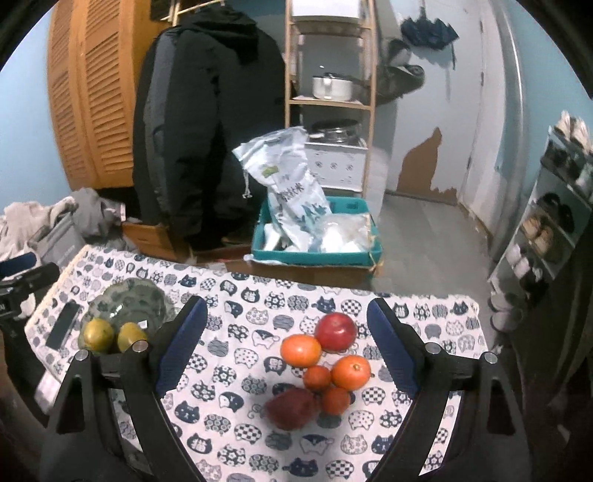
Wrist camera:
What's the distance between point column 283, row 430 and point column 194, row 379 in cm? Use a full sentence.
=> The vector from point column 283, row 430 to point column 194, row 379 has a length of 16.3 centimeters.
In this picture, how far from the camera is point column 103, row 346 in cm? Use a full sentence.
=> In camera coordinates, point column 103, row 346 has a depth of 31.0 centimeters.
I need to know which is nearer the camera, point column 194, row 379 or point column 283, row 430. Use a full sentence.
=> From the camera's viewpoint, the closer of point column 194, row 379 and point column 283, row 430 is point column 283, row 430.
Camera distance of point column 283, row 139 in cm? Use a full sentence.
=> The camera is separated from point column 283, row 139 by 60.5 centimeters.
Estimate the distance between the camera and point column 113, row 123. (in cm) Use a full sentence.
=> From the viewpoint of this photo, point column 113, row 123 is 61.2 centimeters away.
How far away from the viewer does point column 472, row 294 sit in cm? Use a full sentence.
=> In camera coordinates, point column 472, row 294 has a depth of 83.3 centimeters.
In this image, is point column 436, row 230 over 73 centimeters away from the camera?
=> yes
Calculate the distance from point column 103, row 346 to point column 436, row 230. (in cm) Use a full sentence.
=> The distance from point column 103, row 346 to point column 436, row 230 is 165.7 centimeters.
